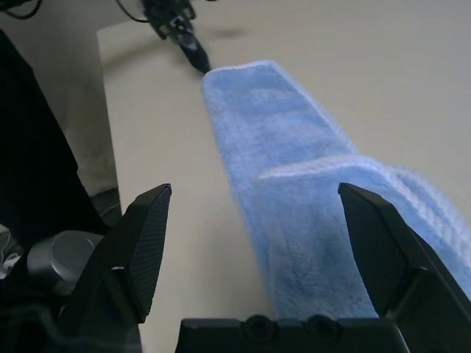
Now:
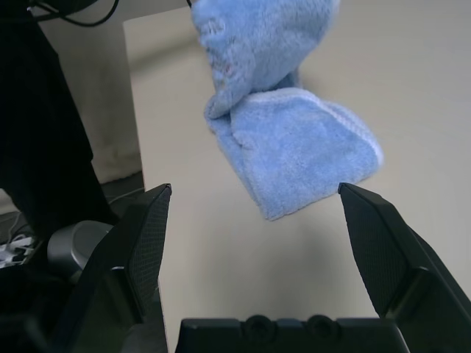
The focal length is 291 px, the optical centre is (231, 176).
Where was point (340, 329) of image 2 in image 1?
on the gripper
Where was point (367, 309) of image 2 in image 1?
hidden
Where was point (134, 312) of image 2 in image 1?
on the gripper
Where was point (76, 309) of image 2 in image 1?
on the gripper
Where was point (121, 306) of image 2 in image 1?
on the gripper
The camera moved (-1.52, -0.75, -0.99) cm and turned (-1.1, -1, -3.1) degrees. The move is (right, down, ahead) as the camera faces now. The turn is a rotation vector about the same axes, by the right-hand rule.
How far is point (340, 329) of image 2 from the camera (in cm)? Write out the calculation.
Same point in image 1: it moves with the camera, so can't triangulate
Estimated depth ~ 6.4 cm
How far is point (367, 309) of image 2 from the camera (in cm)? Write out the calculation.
Same point in image 1: hidden, so can't triangulate
Estimated depth ~ 18.3 cm
